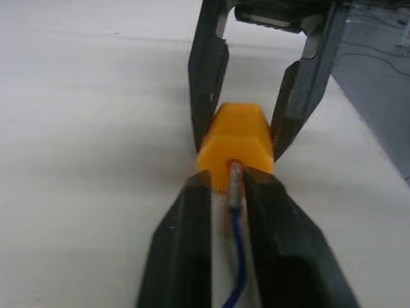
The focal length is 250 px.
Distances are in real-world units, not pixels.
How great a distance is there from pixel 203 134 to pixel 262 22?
69mm

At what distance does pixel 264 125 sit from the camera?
116 mm

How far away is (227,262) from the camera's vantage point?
88 millimetres

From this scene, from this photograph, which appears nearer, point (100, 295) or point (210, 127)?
point (100, 295)

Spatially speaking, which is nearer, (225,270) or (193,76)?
(225,270)

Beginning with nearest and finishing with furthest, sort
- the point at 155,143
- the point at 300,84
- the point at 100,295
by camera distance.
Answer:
the point at 100,295, the point at 300,84, the point at 155,143

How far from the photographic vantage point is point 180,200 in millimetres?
75

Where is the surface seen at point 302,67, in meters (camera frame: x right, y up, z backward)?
(0.040, 0.035, -0.103)

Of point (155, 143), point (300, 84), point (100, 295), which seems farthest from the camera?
point (155, 143)

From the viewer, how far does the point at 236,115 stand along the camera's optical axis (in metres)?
0.115

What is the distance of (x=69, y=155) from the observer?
123mm

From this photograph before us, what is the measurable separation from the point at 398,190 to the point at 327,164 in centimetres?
3.4

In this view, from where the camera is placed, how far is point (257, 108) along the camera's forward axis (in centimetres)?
12.3

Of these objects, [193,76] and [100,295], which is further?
[193,76]

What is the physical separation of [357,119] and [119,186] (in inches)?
6.03

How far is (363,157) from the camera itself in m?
0.138

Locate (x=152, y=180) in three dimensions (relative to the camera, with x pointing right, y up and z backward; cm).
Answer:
(-2.4, -1.2, -11.5)

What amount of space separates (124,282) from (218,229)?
37mm

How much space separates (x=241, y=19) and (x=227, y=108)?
2.02 inches

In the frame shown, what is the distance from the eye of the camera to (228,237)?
0.093 metres

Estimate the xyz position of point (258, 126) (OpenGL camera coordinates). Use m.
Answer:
(0.023, 0.012, -0.109)

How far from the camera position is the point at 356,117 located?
0.547 ft

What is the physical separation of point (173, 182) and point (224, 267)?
44mm
